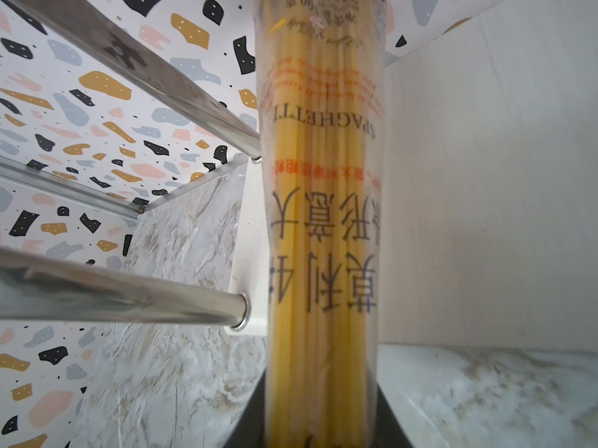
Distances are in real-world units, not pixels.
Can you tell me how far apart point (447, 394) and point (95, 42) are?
325 millimetres

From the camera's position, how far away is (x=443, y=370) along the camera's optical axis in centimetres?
17.0

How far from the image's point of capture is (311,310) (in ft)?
0.21

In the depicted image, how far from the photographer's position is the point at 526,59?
135mm

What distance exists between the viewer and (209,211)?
1.484ft

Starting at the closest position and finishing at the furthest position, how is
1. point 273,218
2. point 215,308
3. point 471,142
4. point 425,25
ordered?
1. point 273,218
2. point 471,142
3. point 215,308
4. point 425,25

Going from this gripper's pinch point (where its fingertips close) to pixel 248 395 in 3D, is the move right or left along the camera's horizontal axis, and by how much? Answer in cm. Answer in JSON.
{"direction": "left", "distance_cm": 5.8}

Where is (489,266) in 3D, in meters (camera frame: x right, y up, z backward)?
(0.095, -0.020, -0.119)

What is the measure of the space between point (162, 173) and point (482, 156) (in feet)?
1.91

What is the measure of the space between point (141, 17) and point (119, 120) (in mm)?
193

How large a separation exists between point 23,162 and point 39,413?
1.536 ft

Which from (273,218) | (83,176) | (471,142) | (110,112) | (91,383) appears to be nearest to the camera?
(273,218)

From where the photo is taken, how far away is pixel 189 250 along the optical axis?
0.45m

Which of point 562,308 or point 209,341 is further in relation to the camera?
point 209,341

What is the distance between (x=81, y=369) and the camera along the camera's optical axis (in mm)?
593

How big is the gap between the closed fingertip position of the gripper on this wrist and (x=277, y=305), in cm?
4.4

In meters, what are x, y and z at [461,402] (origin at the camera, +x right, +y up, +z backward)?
(0.107, -0.110, -0.159)

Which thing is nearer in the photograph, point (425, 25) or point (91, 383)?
point (425, 25)

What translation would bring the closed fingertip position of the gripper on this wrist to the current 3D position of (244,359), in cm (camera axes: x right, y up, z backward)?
(-6.7, -9.4, -19.8)

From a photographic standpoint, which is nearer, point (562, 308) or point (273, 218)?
point (273, 218)

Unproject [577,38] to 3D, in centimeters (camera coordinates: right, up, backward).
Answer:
(14.7, 9.2, -12.2)

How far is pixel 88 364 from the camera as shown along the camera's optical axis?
1.981 ft

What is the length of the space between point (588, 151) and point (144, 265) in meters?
0.64

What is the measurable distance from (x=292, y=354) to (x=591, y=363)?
0.18 m

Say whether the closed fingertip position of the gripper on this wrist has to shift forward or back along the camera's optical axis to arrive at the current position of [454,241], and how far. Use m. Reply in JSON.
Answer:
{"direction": "forward", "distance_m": 0.038}

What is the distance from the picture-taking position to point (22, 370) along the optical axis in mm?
532

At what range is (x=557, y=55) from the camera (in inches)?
4.95
